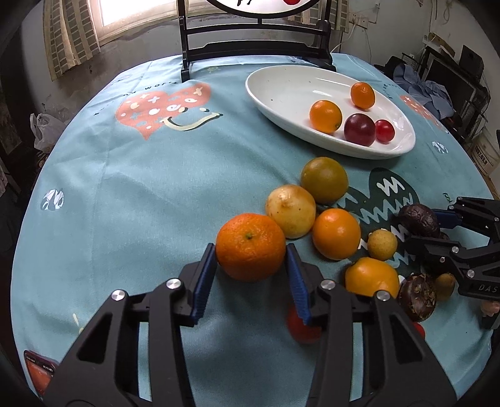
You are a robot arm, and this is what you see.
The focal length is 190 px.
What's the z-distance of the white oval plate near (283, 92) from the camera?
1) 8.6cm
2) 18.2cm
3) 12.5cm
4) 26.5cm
4)
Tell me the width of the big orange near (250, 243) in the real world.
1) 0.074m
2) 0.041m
2)
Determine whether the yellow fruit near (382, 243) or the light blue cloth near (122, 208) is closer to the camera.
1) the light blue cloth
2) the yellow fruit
2)
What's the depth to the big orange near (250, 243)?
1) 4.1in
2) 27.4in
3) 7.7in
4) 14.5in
1)
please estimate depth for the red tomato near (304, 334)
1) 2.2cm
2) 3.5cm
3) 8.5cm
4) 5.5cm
3)
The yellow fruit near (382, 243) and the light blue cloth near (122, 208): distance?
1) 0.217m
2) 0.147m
1)
